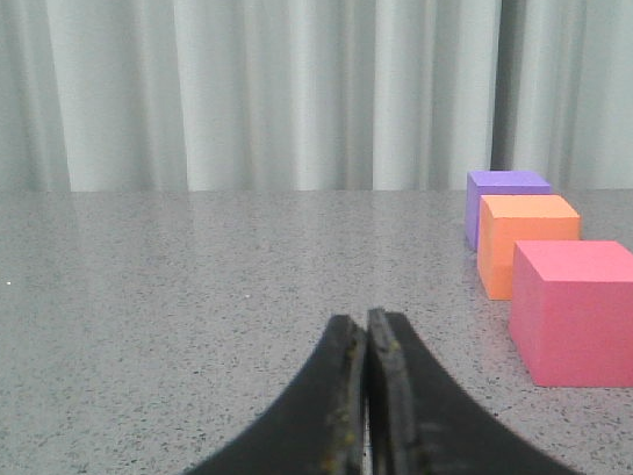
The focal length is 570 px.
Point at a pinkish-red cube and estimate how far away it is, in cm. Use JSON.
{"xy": [587, 308], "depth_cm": 28.8}
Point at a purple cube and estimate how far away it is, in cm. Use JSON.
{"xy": [483, 182], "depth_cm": 49.4}
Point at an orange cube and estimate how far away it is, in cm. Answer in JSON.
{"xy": [509, 217], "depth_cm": 38.7}
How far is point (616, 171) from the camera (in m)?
0.727
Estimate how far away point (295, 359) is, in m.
0.329
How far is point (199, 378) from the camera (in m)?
0.311
